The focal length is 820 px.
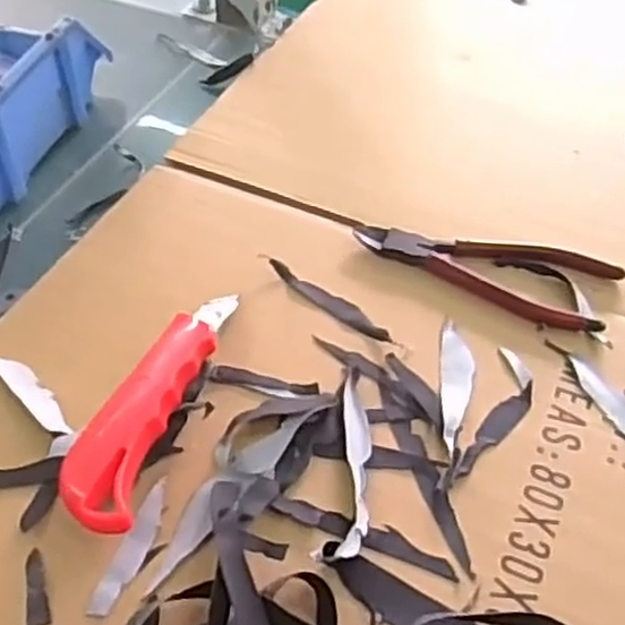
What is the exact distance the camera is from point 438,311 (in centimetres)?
46.9

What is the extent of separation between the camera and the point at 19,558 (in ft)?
1.228

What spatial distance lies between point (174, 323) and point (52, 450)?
0.094 metres

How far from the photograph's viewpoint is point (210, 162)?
55.7 centimetres

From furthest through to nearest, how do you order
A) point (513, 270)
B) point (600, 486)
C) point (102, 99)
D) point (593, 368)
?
point (102, 99), point (513, 270), point (593, 368), point (600, 486)

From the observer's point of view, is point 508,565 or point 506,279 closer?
point 508,565

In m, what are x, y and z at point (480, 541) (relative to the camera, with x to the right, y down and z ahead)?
(0.078, 0.106, 0.379)

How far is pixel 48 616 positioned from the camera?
1.178ft

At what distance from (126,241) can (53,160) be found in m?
0.121

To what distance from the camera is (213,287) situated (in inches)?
18.94

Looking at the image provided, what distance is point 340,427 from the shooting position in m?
0.415

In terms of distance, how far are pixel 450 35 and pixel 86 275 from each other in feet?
1.255

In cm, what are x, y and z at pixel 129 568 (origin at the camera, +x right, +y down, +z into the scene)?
(-8.0, 11.3, 37.1)

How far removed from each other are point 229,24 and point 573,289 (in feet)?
1.302

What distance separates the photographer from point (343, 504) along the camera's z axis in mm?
389

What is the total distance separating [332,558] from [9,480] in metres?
0.158

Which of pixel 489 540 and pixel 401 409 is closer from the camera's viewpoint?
pixel 489 540

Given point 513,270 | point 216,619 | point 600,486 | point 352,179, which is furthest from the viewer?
point 352,179

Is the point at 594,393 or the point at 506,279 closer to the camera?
the point at 594,393

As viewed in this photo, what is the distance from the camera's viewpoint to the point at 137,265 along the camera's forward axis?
1.616 feet

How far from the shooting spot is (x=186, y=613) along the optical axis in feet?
1.175

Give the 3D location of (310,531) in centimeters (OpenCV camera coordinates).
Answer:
(0.0, 10.0, 37.9)
